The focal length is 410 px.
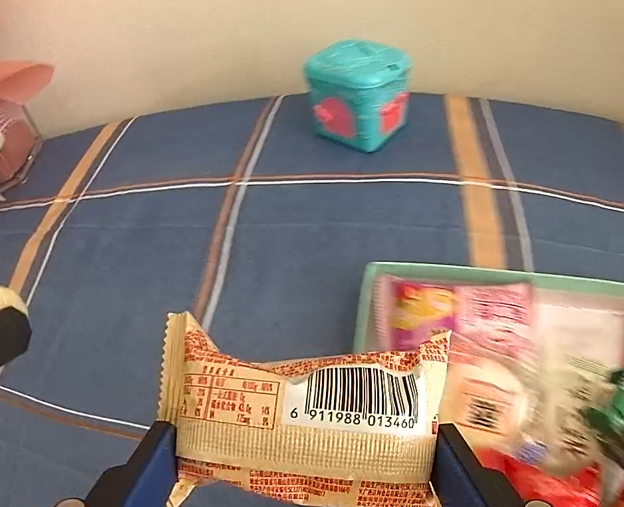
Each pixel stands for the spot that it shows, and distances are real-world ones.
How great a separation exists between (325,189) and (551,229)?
0.634 ft

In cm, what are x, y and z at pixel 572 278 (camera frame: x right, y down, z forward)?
(17.6, 1.0, 23.7)

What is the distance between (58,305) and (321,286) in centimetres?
23.3

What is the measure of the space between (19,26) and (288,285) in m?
0.550

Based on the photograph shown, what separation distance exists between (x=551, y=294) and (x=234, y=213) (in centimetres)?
25.5

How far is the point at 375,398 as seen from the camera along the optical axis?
0.337 feet

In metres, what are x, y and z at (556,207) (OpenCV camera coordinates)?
(0.211, -0.047, 0.310)

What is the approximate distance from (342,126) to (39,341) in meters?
0.332

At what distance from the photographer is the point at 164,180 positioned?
1.270 feet

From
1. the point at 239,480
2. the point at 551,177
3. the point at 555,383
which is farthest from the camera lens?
the point at 551,177

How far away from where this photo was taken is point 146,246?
335mm

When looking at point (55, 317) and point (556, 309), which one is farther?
point (55, 317)

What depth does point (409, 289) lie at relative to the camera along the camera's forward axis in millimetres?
242

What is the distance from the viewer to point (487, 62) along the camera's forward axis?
0.416 m

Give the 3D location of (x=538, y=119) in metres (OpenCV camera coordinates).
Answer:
(0.253, -0.160, 0.397)

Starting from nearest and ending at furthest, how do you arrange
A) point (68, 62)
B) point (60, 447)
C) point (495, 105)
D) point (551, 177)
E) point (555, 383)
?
point (555, 383), point (60, 447), point (551, 177), point (495, 105), point (68, 62)

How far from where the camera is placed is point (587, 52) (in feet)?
1.212

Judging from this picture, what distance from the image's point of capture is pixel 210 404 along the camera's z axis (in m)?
0.102

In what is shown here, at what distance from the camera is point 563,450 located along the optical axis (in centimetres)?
17.9

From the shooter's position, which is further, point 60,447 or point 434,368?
point 60,447

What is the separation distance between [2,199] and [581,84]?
737mm

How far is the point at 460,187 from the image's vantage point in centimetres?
33.0
